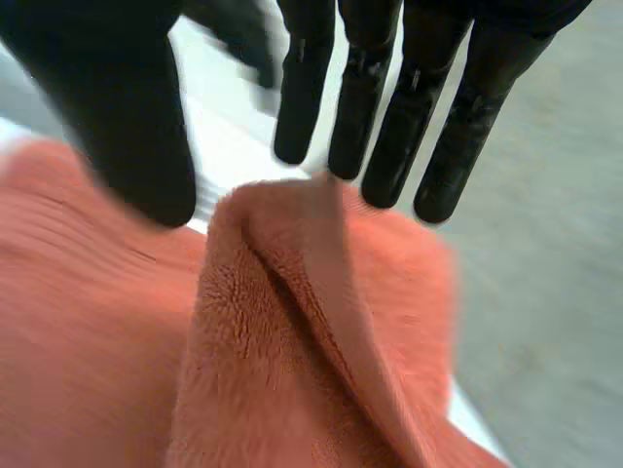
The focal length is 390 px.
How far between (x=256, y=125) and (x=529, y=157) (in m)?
0.537

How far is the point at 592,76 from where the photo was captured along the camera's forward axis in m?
0.584

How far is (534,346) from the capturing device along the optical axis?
52.9cm

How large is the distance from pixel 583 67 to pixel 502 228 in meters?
0.282

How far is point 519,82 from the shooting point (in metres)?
0.652

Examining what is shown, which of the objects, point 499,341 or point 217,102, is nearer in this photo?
point 499,341

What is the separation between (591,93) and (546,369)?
0.416 metres

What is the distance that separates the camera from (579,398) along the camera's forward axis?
1.589ft

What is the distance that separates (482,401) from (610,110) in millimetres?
463

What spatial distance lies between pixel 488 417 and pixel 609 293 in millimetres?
233

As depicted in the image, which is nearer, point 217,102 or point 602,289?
point 602,289

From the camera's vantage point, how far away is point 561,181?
1.866ft

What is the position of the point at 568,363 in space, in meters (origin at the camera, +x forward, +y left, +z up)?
(0.501, -0.344, -0.174)

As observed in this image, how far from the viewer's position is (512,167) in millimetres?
619

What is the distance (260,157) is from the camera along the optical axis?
0.796 meters

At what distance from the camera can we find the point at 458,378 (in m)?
0.576

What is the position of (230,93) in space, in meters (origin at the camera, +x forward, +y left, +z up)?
(0.770, 0.157, 0.277)

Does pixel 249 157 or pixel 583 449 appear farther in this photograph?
pixel 249 157

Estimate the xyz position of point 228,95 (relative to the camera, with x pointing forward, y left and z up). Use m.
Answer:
(0.771, 0.161, 0.273)

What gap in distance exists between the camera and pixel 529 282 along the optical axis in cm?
55.6

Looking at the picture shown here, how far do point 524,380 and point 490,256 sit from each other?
7.18 inches
